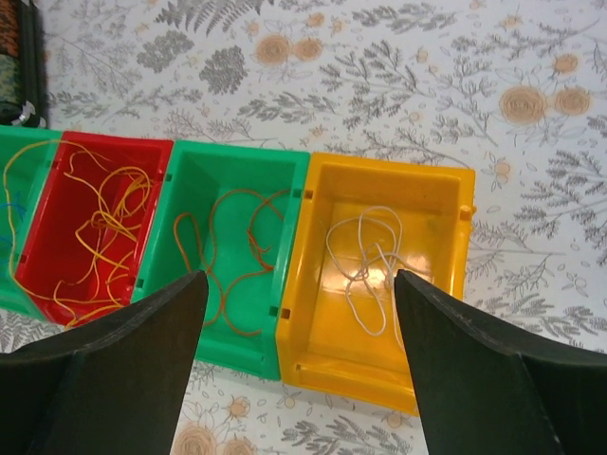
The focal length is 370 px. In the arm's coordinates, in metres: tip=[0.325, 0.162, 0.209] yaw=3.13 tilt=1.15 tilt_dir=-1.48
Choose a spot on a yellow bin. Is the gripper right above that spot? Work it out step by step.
Yellow bin: at (327, 354)
Going straight down, the gripper lands at: (351, 309)
Error right in the image ≈ -0.022 m
Error up in the image ≈ -0.038 m
Image right, in the arm's axes = (cos(yaw), sin(yaw)) = (cos(3.13), sin(3.13)) = (-1.000, 0.012)
Image up, in the arm's axes = (-sin(yaw), cos(yaw)) = (-0.012, -1.000)
Move = error right * image right + error up * image up = -0.022 * (-1.000, 0.012) + (-0.038) * (-0.012, -1.000) = (0.022, 0.038) m
Target = tip + move = (0.325, 0.162) + (0.022, 0.038) = (0.347, 0.200) m
Distance to move = sqrt(0.022^2 + 0.038^2) = 0.044 m
Lined up (within 0.02 m)? 0.044 >= 0.02, so no
